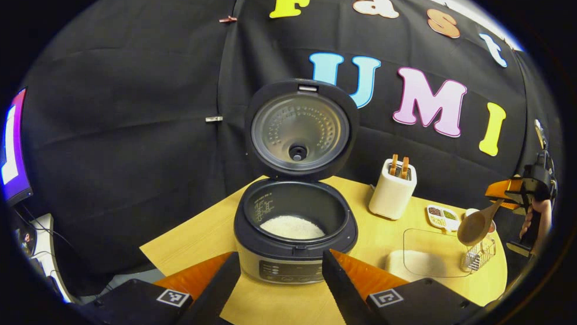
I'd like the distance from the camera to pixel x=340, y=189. I'd say 30 inches.
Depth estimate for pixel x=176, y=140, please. I'd estimate 32 inches.
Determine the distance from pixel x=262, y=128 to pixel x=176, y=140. About 26 inches apart.
